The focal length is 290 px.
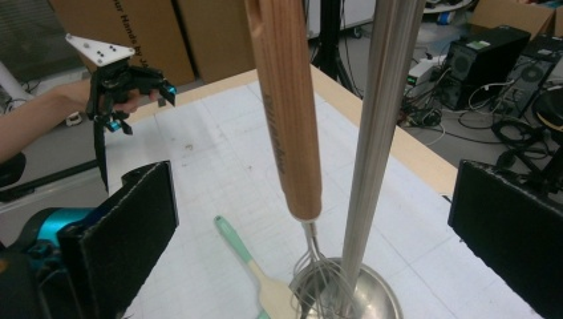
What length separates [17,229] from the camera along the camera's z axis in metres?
1.293

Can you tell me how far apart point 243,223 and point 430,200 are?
0.307 metres

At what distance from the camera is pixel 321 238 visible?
43.7 centimetres

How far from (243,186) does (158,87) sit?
0.772 ft

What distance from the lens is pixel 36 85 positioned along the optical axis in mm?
2138

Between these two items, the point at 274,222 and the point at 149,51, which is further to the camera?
the point at 149,51

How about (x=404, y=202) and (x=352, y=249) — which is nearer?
(x=352, y=249)

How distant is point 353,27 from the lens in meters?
2.440

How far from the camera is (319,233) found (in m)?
0.444

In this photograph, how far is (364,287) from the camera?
0.375m

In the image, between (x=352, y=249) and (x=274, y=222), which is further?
(x=274, y=222)

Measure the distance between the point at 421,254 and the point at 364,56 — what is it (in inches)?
82.14

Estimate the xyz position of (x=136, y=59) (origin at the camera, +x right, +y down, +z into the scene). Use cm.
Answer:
(-94.2, -64.5, 185.6)

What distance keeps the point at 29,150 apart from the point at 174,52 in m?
1.049

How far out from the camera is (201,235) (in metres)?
0.459

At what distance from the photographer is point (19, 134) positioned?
0.505 m

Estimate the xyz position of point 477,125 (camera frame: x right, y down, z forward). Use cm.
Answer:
(105.2, -17.9, 154.0)

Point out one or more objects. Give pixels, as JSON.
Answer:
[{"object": "handle", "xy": [286, 105]}]
